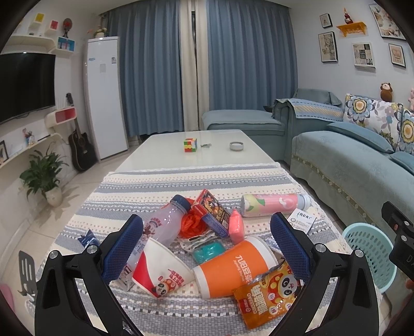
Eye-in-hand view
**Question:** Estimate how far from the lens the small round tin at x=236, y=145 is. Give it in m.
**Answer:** The depth is 0.76 m.

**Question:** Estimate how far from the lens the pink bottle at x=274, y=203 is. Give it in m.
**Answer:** The depth is 0.32 m.

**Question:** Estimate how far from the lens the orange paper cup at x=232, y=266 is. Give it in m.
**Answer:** The depth is 0.19 m.

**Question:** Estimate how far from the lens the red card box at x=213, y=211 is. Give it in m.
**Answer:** The depth is 0.29 m.

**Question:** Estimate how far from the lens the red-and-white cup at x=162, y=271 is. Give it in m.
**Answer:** The depth is 0.19 m.

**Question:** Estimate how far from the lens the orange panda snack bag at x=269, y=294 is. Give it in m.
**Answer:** The depth is 0.15 m.

